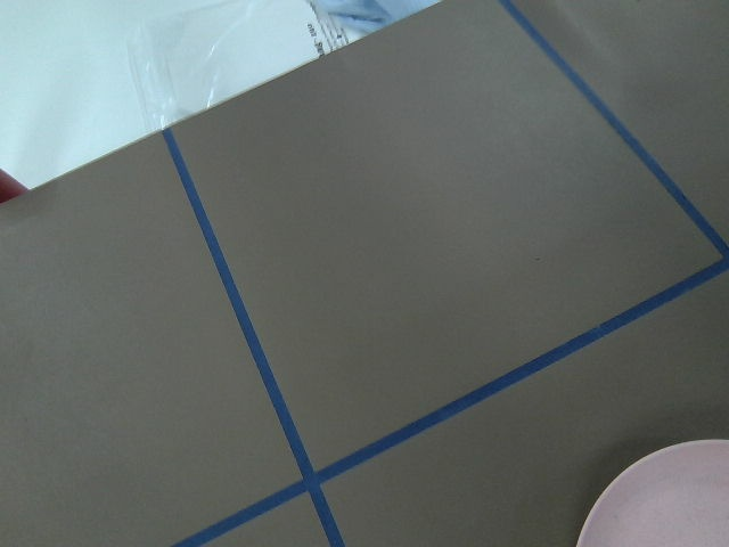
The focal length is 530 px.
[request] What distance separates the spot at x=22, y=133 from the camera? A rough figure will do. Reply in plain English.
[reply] It's 712mm away.
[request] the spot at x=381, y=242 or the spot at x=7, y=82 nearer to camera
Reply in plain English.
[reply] Looks like the spot at x=381, y=242.
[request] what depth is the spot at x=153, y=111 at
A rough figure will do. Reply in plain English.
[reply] I'd estimate 707mm.
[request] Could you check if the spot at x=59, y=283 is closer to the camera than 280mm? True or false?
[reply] False.
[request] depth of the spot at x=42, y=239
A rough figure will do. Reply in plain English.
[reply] The depth is 538mm.
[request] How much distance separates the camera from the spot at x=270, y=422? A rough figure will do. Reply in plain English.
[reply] The depth is 446mm.
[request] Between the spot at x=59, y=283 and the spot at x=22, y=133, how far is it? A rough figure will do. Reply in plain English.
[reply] Looks like 324mm.
